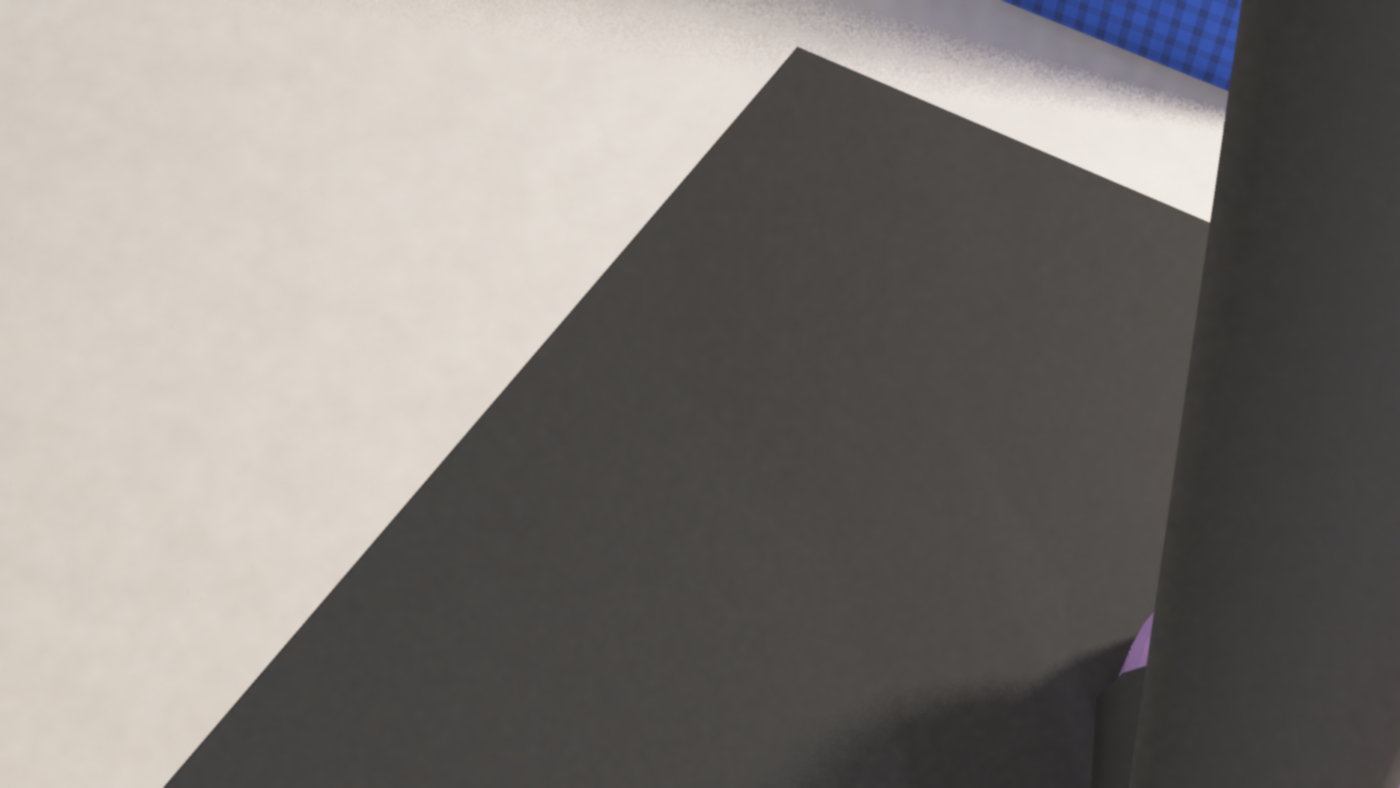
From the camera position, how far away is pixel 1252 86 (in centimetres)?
21.8

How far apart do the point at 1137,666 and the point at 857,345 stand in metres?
0.194

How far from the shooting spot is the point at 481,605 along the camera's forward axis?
672 mm

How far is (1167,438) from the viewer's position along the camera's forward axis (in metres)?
0.718

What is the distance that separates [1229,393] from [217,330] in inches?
56.25

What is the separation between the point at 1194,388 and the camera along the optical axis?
0.274 meters

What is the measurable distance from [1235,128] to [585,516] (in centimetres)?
48.9

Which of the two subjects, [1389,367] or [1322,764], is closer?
[1389,367]

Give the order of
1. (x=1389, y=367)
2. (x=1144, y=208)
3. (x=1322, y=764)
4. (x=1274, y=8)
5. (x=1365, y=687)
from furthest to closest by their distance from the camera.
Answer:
1. (x=1144, y=208)
2. (x=1322, y=764)
3. (x=1365, y=687)
4. (x=1389, y=367)
5. (x=1274, y=8)

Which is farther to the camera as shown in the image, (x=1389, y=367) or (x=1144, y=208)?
(x=1144, y=208)

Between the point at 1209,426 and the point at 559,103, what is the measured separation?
1.534 meters

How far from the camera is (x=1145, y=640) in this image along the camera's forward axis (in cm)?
62.5

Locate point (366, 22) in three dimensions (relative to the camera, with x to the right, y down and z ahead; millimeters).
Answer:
(-350, -389, 1828)

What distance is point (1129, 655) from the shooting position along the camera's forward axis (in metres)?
0.625

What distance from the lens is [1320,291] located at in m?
0.226

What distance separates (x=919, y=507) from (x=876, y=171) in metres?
0.183

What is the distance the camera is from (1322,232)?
0.218 m

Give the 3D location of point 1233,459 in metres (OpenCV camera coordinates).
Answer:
(0.082, 0.010, 0.267)

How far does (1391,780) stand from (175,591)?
4.031 ft

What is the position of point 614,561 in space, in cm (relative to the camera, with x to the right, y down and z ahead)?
(-3.4, 6.6, 68.4)

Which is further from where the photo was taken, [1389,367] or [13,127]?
[13,127]

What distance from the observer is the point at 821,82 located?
2.754ft

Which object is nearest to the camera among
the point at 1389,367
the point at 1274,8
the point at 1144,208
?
the point at 1274,8
